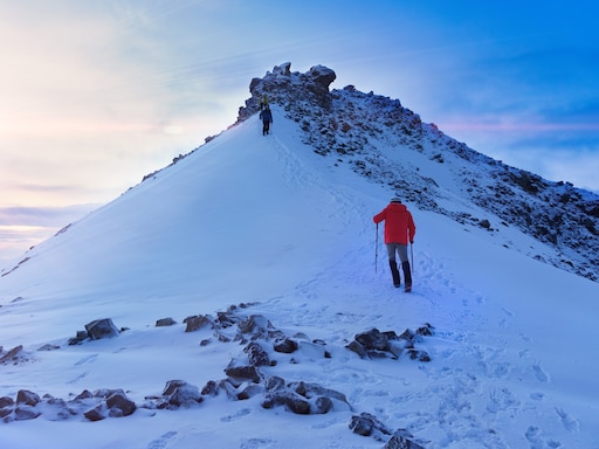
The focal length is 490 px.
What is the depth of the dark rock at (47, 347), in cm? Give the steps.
Edge pixels: (38, 348), (60, 347)
Actual size ~ 33.9 cm
Size in the image = sqrt((60 - 38)**2 + (348 - 347)**2) = 22 px
Distance from the camera = focal length * actual size / size in the image = 490 * 33.9 / 22 = 755.0 cm
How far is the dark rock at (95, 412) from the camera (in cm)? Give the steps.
Edge pixels: (84, 416), (103, 406)
Actual size ~ 20.6 cm
Size in the image = sqrt((103 - 84)**2 + (416 - 406)**2) = 21 px
Distance from the camera = focal length * actual size / size in the image = 490 * 20.6 / 21 = 480.7 cm
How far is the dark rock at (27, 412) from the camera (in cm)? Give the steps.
Edge pixels: (14, 414), (40, 413)
Actual size ~ 24.2 cm
Size in the image = sqrt((40 - 14)**2 + (414 - 413)**2) = 26 px
Distance from the camera = focal length * actual size / size in the image = 490 * 24.2 / 26 = 456.1 cm
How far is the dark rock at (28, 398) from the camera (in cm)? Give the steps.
Edge pixels: (16, 396), (40, 399)
Actual size ~ 23.5 cm
Size in the image = sqrt((40 - 16)**2 + (399 - 396)**2) = 24 px
Distance from the camera = focal length * actual size / size in the image = 490 * 23.5 / 24 = 479.8 cm
